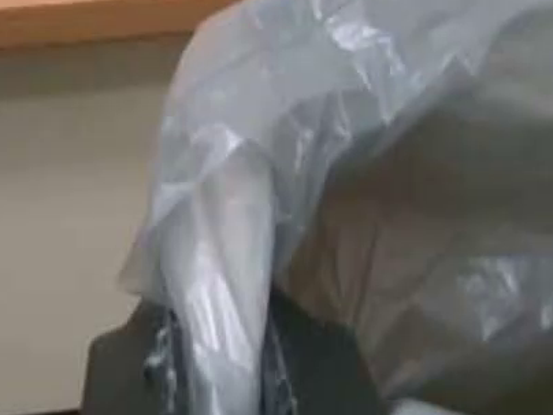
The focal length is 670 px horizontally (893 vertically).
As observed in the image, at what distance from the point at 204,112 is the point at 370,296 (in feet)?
0.187

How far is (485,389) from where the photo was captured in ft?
0.606

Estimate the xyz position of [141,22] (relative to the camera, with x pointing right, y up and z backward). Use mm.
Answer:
(-58, 59, -284)

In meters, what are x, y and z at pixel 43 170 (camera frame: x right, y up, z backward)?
(-0.109, 0.013, -0.298)

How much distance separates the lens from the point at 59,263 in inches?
12.37

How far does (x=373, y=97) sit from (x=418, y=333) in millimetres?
55

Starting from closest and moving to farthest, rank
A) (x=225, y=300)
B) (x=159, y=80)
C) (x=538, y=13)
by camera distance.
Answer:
(x=225, y=300)
(x=538, y=13)
(x=159, y=80)

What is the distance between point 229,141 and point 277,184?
1.2 cm

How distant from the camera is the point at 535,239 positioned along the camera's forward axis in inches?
6.85

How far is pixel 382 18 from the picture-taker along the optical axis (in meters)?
0.157

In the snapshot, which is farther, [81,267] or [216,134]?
[81,267]

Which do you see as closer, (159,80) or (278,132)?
(278,132)

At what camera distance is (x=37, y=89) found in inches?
11.30

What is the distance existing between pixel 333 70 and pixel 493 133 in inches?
1.45

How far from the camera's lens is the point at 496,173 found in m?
0.163

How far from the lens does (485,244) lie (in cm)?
17.4

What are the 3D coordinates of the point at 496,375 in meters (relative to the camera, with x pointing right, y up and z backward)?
(0.056, -0.033, -0.183)

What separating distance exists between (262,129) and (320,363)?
0.041 meters

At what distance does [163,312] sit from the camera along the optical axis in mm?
131

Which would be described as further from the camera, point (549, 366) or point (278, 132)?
point (549, 366)

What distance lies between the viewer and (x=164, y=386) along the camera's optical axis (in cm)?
11.3

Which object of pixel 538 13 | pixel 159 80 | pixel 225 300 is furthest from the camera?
pixel 159 80

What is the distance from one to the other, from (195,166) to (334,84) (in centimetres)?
3.3
